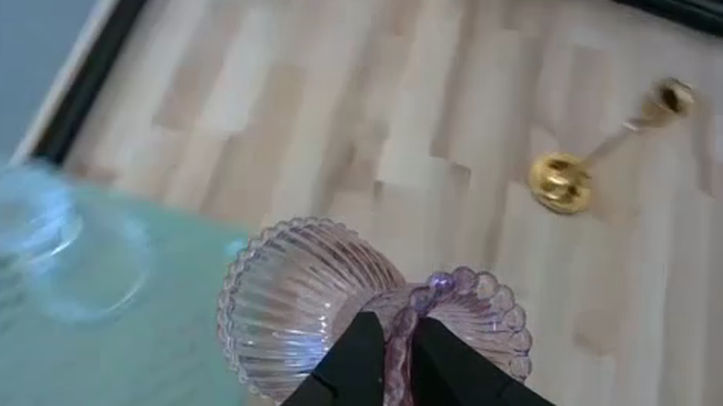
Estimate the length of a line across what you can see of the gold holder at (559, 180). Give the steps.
Physical size ≈ 15.9 cm
Edge pixels: (537, 199), (694, 99)
Size in pixels = √((694 - 537)² + (199 - 99)²) = 186 px
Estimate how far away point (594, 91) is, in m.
0.55
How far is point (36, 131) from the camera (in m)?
0.43
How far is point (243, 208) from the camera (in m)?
0.45
